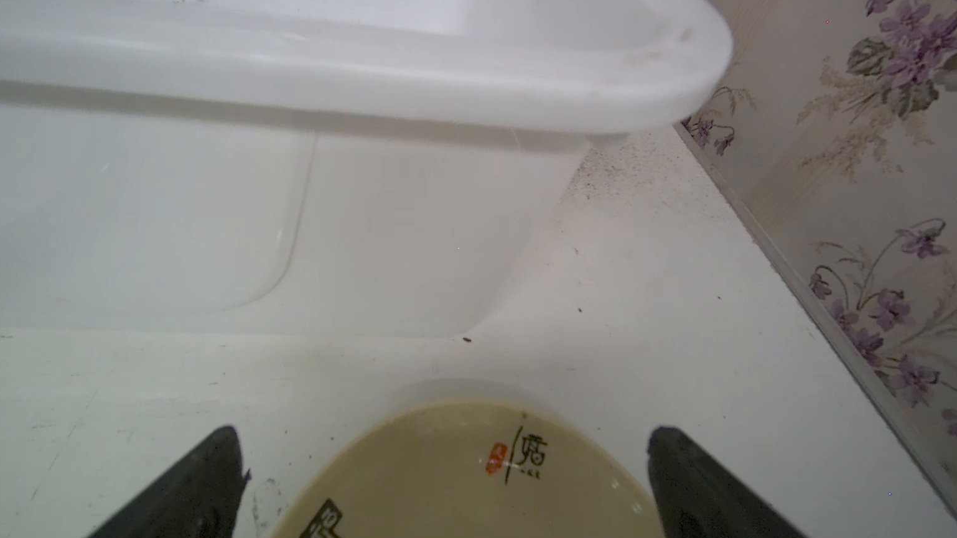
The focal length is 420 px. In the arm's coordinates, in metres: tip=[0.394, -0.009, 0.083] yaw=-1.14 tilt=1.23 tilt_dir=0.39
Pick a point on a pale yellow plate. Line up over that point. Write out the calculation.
Pale yellow plate: pixel (473, 494)
Where the gripper would land: (411, 517)
Error right in the image ~ 0.022 m
Error up in the image ~ 0.007 m
Image right, in the arm's axes = (cos(yaw), sin(yaw)) = (cos(-1.14), sin(-1.14)) = (0.418, -0.909)
Image up, in the arm's axes = (-sin(yaw), cos(yaw)) = (0.909, 0.418)
Move = error right * image right + error up * image up = 0.022 * (0.418, -0.909) + 0.007 * (0.909, 0.418) = (0.016, -0.017) m
New position = tip + move = (0.394, -0.009) + (0.016, -0.017) = (0.410, -0.026) m
Distance to move = sqrt(0.016**2 + (-0.017)**2) = 0.023 m
Lined up before moving (within 0.02 m)? 0.023 >= 0.02, so no
